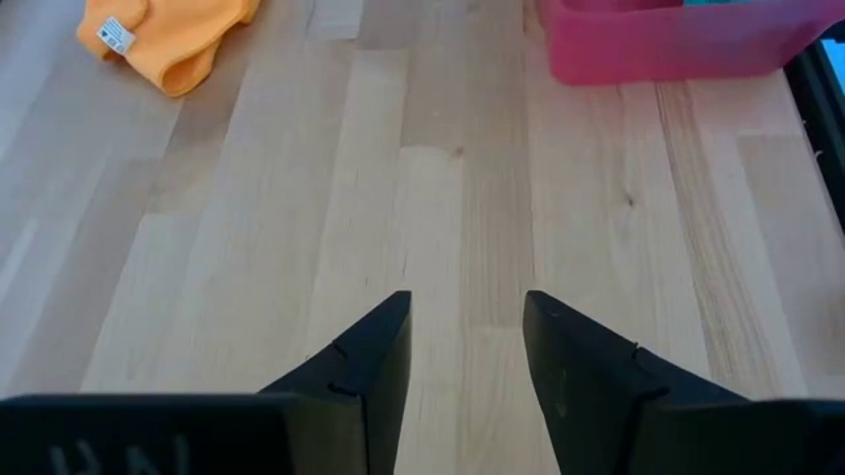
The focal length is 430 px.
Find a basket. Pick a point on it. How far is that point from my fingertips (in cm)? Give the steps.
Where the fingertips would meet: pixel (465, 316), depth ≈ 11.0 cm
Basket: pixel (660, 53), depth ≈ 29.3 cm
Ahead = object depth - fingertip depth = 29.3 - 11.0 = 18.3 cm
Right of the fingertips ≈ 15.2 cm
Down from the fingertips ≈ -15.0 cm
Distance = √(ahead² + right² + down²) = √(18.3² + 15.2² + (-15.0)²) = 28.1 cm
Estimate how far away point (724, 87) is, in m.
0.313
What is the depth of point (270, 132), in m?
0.336
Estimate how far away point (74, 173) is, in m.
0.337
